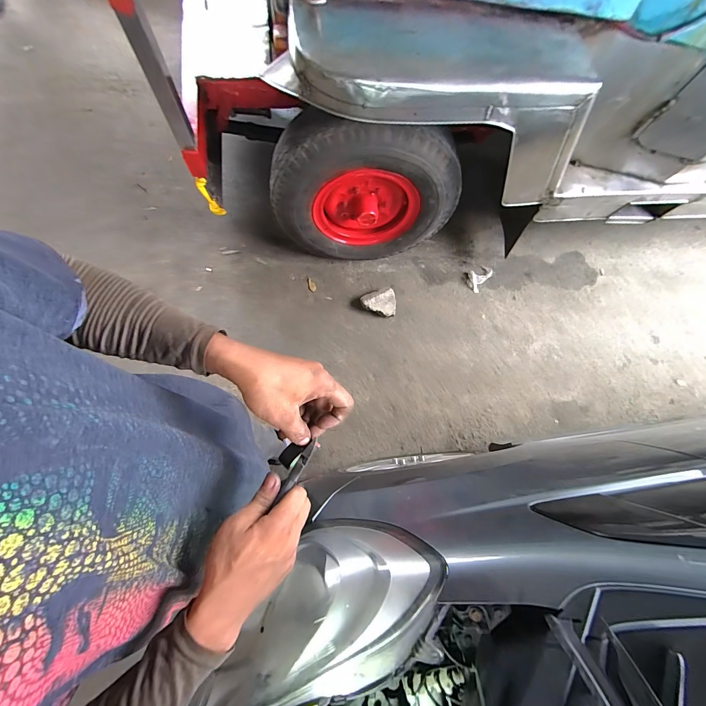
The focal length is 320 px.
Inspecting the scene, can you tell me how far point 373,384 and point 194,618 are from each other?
1.252m

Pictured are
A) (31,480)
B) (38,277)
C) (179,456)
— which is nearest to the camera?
(31,480)

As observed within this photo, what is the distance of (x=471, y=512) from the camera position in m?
0.557

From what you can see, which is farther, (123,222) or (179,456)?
(123,222)

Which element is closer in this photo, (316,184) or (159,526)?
(159,526)

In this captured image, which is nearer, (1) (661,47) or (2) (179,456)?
(2) (179,456)

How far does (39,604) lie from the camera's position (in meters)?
0.183

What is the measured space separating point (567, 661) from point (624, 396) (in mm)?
1755

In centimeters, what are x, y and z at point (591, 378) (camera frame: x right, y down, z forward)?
(128.6, 13.6, 170.4)

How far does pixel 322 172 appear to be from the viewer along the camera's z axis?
3.531 ft

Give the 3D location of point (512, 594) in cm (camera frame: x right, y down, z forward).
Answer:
(22.1, 33.5, 43.8)

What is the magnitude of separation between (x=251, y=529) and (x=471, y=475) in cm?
49.0

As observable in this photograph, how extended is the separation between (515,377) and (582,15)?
1.317 meters

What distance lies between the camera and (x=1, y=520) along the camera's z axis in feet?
0.523

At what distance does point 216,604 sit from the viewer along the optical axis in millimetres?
288

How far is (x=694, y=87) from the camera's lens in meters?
1.007

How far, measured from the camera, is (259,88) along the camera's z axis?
118.5 cm

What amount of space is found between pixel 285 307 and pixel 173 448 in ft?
4.173

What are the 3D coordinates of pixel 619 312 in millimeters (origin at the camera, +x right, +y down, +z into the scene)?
(1542, -236, 1827)

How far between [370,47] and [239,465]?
3.421 ft

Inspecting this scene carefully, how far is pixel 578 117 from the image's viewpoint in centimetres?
92.6

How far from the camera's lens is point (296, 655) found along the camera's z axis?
1.603 feet

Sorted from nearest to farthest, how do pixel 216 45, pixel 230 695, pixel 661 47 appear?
1. pixel 230 695
2. pixel 661 47
3. pixel 216 45
